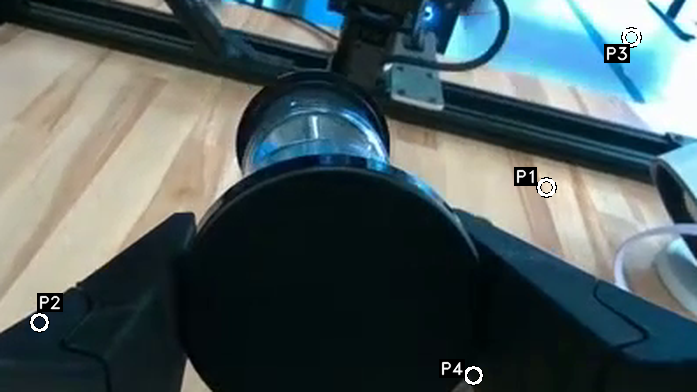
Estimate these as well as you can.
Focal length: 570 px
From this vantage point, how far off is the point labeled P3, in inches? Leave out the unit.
130.7
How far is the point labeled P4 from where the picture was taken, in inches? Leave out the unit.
3.8
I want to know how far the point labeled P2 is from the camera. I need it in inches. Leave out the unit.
2.4
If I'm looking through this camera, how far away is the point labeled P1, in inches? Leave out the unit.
20.8
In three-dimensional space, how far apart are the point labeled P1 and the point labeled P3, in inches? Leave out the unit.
127.5
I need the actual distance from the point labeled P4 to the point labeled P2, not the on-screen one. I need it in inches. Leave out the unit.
2.6
